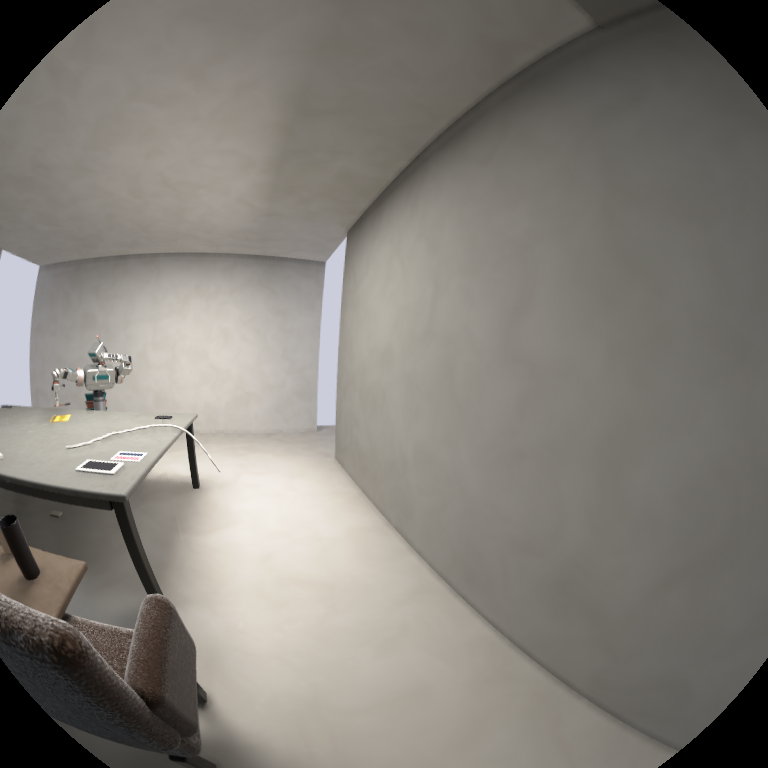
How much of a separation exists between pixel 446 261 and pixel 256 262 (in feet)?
12.427

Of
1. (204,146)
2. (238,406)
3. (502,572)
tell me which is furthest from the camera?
(238,406)

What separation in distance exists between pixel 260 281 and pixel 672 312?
486.4 cm

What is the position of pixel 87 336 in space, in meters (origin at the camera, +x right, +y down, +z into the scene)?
(-4.995, -0.800, 2.857)

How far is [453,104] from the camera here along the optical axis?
1.129 meters

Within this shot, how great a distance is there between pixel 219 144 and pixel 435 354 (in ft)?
7.670

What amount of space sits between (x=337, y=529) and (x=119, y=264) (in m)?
5.241

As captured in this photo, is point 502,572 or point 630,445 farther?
point 502,572

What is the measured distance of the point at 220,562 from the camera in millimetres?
1351

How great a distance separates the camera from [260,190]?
2.199m

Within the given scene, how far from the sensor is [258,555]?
1.517 meters

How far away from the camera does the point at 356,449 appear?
9.295 ft

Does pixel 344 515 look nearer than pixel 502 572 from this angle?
No

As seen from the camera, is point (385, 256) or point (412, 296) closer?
point (412, 296)

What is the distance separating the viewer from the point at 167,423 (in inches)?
71.27

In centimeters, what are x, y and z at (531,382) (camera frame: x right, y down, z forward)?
(58.1, -0.6, 101.7)

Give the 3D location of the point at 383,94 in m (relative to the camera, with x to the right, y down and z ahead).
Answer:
(-0.003, -1.779, 1.095)

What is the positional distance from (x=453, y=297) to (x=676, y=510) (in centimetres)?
140.0

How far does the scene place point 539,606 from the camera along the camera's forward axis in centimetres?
81.6

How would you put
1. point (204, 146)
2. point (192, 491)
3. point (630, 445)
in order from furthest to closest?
point (192, 491), point (204, 146), point (630, 445)

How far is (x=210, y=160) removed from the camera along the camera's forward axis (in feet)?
5.108

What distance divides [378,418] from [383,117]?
232.3 centimetres

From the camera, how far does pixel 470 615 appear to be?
3.666 ft
